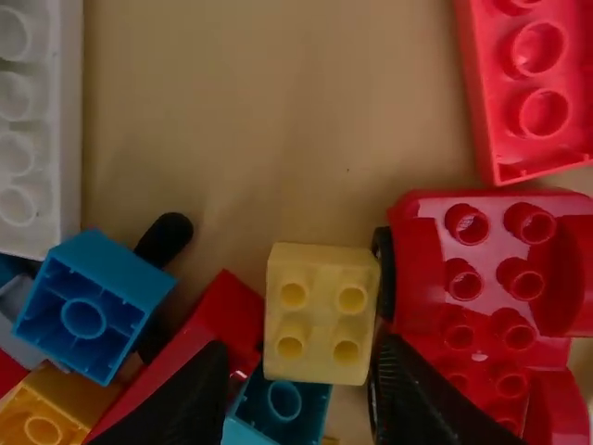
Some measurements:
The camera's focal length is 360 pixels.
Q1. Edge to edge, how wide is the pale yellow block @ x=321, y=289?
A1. about 1.3 in

